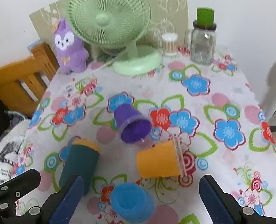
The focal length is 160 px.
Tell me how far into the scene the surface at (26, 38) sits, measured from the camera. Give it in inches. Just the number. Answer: 22.2
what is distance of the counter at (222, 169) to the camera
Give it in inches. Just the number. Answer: 11.3
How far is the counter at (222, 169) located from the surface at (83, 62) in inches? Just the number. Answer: 22.2
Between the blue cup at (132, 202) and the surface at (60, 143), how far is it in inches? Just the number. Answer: 11.0
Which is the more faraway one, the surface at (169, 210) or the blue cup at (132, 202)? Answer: surface at (169, 210)
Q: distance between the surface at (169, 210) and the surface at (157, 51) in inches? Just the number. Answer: 19.8
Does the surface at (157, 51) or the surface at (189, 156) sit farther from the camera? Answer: surface at (157, 51)
